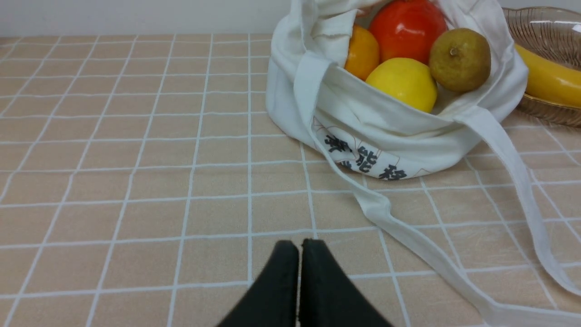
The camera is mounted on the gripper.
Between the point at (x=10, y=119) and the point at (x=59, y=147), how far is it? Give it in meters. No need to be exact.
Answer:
0.08 meters
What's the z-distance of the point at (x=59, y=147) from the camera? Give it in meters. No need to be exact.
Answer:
0.36 meters
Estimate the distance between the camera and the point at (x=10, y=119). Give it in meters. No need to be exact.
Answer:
0.39 meters
